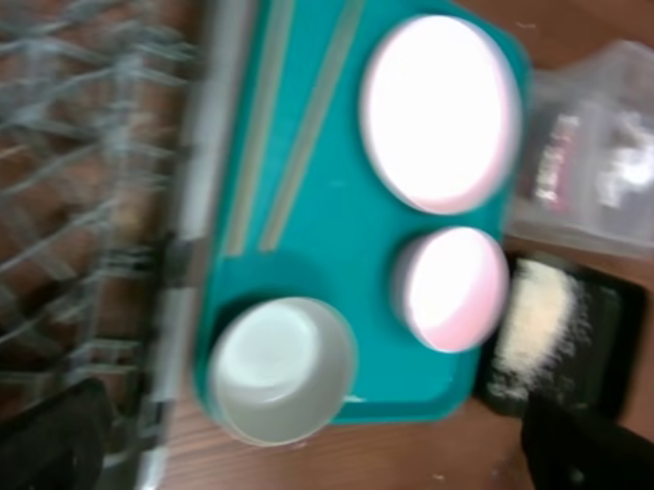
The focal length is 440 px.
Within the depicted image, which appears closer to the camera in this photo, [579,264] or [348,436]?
[348,436]

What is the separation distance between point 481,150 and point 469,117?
1.46 inches

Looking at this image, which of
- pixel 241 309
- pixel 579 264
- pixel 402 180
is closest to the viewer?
pixel 241 309

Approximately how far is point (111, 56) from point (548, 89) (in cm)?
43.2

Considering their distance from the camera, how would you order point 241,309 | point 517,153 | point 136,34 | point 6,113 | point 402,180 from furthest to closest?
1. point 517,153
2. point 402,180
3. point 241,309
4. point 136,34
5. point 6,113

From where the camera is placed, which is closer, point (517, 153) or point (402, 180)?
point (402, 180)

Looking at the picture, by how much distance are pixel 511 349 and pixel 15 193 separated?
20.29 inches

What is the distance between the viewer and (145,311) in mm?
326

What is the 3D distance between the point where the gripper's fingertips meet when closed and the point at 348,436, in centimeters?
38.0

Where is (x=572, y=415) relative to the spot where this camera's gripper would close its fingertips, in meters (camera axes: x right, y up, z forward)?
(0.047, 0.003, -0.016)

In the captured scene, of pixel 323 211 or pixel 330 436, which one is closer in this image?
pixel 323 211

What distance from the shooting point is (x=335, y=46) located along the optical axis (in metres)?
0.385

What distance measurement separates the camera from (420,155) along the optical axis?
434mm

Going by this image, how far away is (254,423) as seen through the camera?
0.357 meters

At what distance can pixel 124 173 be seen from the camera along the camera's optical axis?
31.4 cm

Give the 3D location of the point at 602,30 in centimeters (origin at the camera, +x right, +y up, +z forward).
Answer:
(34.5, 26.9, 55.5)

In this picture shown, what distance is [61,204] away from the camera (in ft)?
0.982

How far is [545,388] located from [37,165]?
59.7cm

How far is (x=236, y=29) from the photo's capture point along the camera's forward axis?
0.252 metres

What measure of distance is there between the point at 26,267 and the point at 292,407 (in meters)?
0.232

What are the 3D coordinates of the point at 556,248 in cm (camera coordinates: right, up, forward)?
(28.4, -0.4, 55.0)

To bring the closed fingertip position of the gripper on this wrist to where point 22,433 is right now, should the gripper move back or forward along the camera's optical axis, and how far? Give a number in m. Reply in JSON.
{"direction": "back", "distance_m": 0.028}

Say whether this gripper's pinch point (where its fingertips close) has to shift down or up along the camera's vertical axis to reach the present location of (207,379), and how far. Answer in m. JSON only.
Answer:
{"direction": "down", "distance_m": 0.075}

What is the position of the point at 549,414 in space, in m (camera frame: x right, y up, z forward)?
(0.043, -0.033, 0.087)

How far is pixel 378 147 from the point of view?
0.403 m

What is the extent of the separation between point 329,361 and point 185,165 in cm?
20.9

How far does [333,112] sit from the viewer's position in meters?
0.392
